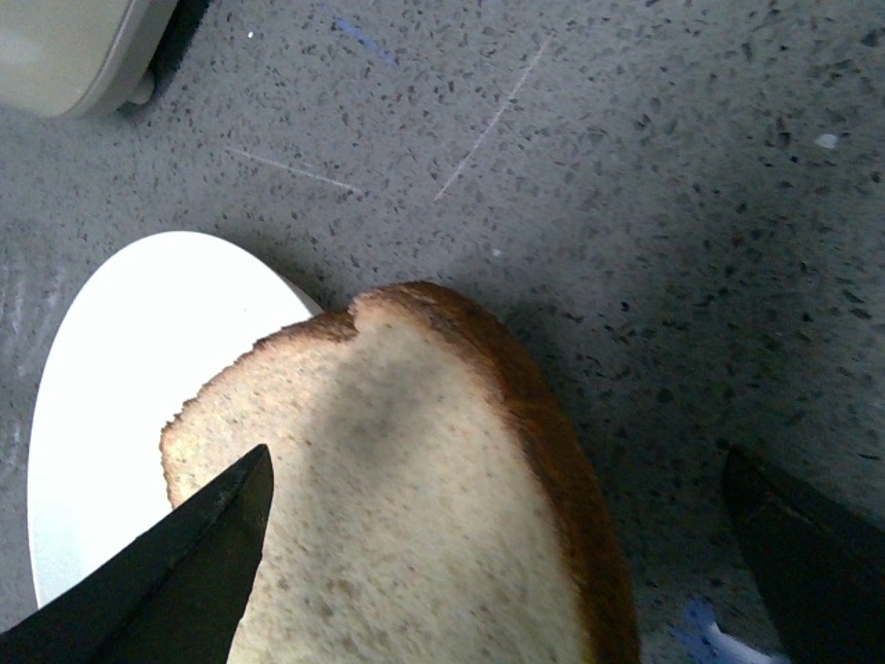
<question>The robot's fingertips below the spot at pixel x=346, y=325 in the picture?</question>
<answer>Yes.</answer>
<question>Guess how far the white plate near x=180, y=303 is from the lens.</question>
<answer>181 mm, roughly.</answer>
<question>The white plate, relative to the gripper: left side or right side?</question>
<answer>For the white plate, it's left.</answer>
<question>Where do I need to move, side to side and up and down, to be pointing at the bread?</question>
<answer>Needs 8 mm left and 6 mm down to point at the bread.</answer>
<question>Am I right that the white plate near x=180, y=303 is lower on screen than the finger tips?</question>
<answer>No.</answer>
